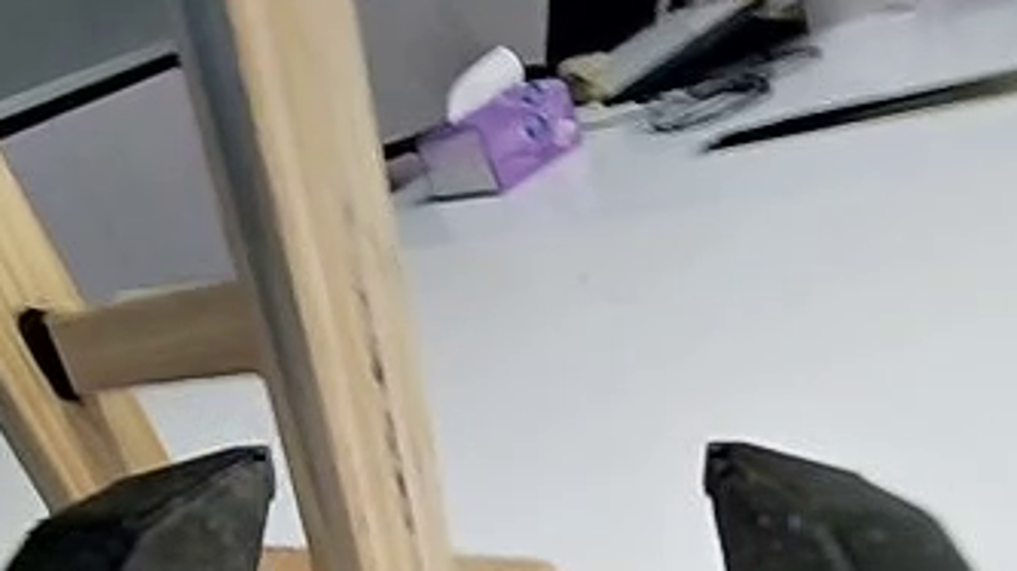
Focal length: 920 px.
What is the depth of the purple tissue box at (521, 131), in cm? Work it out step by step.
True span ~ 13.8 cm
Endpoints: (432, 180), (571, 105)
Apparent span = sqrt((571 - 432)**2 + (180 - 105)**2) = 158 px
Depth = focal length * true span / apparent span = 920 * 13.8 / 158 = 80.4 cm
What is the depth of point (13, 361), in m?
0.267
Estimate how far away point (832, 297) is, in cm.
40.2
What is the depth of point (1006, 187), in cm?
43.4
